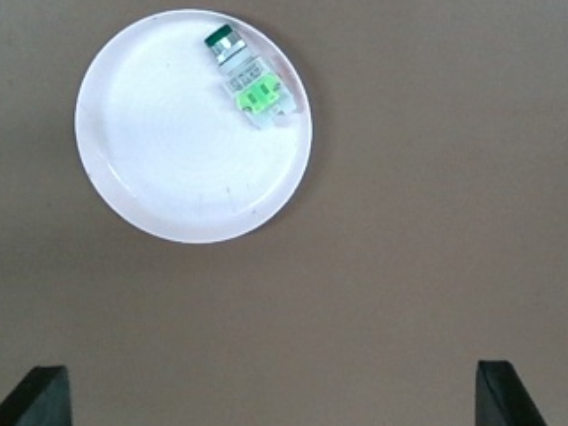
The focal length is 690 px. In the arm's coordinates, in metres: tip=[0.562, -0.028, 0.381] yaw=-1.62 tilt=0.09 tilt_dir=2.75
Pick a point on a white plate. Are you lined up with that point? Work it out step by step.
White plate: at (176, 158)
Spot straight below the gripper: (324, 108)
Offset right in the picture ≈ -0.121 m
Offset up in the picture ≈ -0.040 m
Picture right, in the arm's axes = (cos(yaw), sin(yaw)) = (cos(-1.62), sin(-1.62)) = (-0.049, -0.999)
Picture up, in the arm's axes = (-sin(yaw), cos(yaw)) = (0.999, -0.049)
Move = offset right × picture right + offset up × picture up = -0.121 × (-0.049, -0.999) + (-0.040) × (0.999, -0.049) = (-0.034, 0.123) m
Goal = tip + move = (0.562, -0.028) + (-0.034, 0.123) = (0.528, 0.095) m
Distance to move = √((-0.034)² + 0.123²) = 0.128 m
Lined up (within 0.02 m)? 0.128 ≥ 0.02, so no
